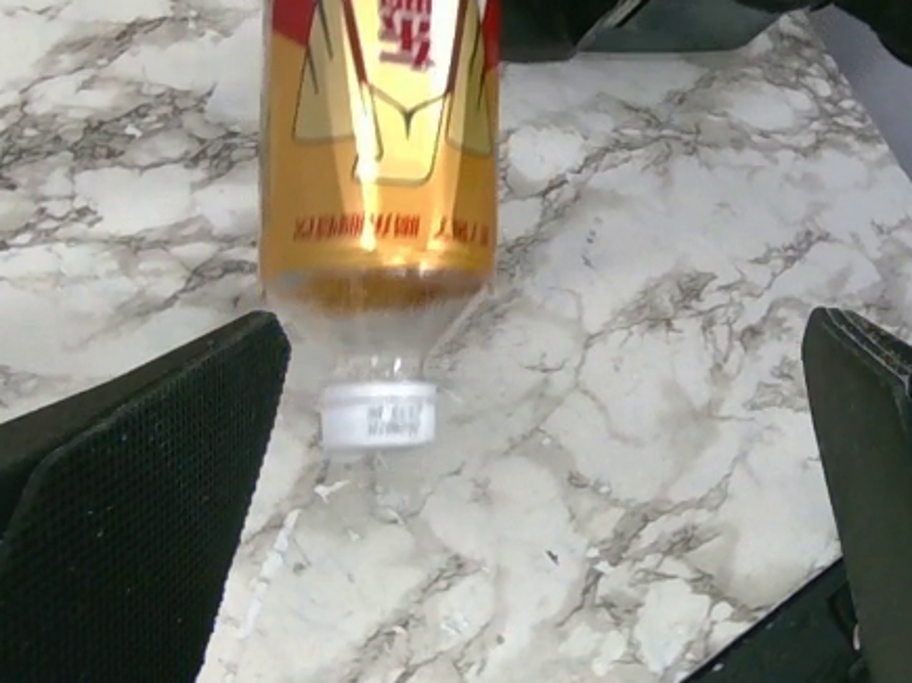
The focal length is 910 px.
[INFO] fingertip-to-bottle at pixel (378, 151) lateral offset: Left 0.046 m.
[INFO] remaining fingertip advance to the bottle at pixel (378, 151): 0.081 m.
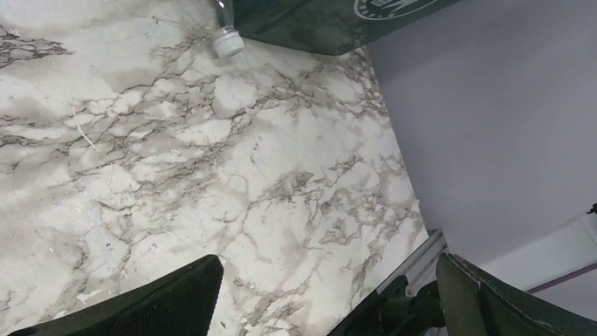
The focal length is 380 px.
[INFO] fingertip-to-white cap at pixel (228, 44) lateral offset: Left 0.122 m.
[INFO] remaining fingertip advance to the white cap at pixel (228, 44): 0.334 m.
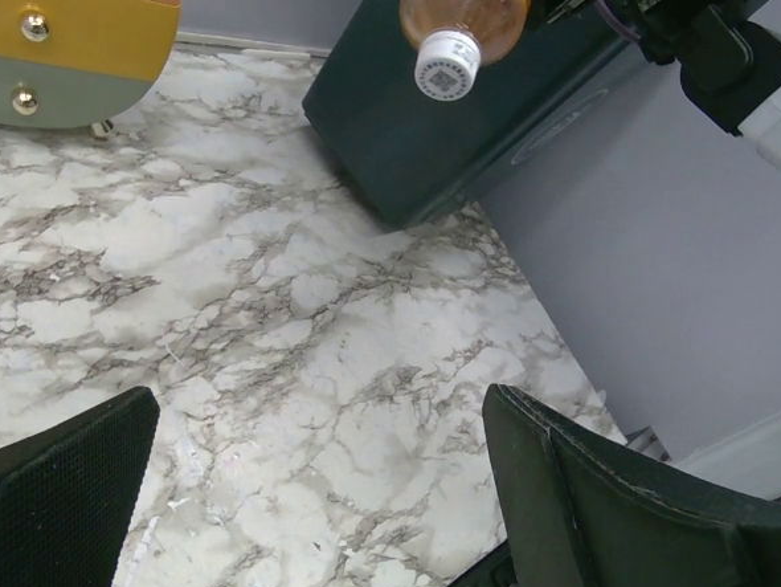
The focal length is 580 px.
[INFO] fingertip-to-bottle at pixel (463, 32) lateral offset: Right 0.068 m.
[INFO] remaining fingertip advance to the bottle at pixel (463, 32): 0.215 m.
